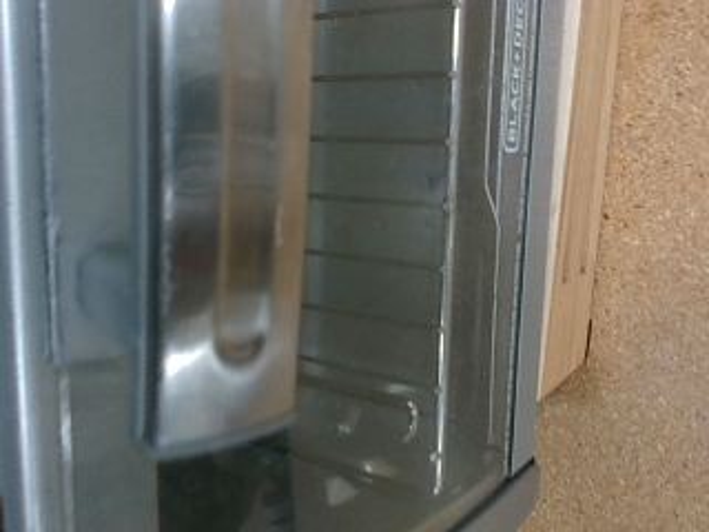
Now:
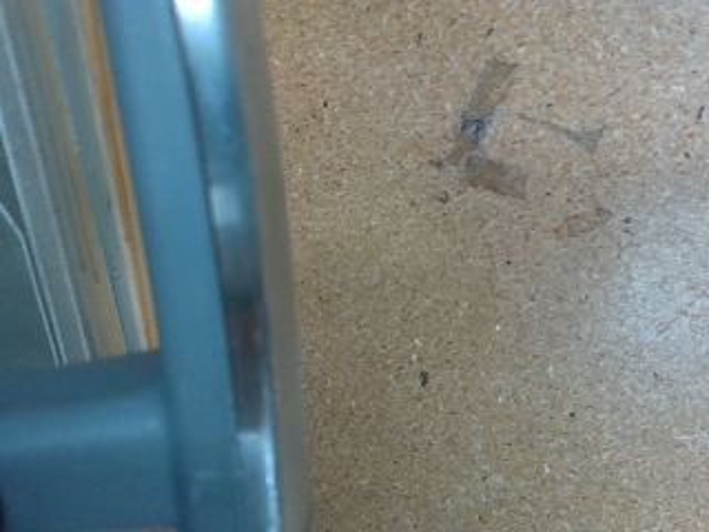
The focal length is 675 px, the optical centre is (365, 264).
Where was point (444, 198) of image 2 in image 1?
out of view
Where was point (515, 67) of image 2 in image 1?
out of view
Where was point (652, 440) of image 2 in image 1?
out of view
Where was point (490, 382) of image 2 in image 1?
out of view
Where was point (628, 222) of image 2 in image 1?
out of view
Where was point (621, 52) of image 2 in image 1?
out of view
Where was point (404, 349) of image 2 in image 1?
out of view
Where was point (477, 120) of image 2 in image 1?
out of view
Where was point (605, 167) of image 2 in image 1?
out of view
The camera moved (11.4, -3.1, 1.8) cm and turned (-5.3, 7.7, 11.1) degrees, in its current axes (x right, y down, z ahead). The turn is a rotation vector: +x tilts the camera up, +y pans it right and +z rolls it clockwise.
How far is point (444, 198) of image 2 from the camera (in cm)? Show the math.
In image 1: out of view, so can't triangulate
Estimated depth ~ 25.4 cm
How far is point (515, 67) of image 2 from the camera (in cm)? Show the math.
In image 1: out of view, so can't triangulate
Estimated depth ~ 23.2 cm
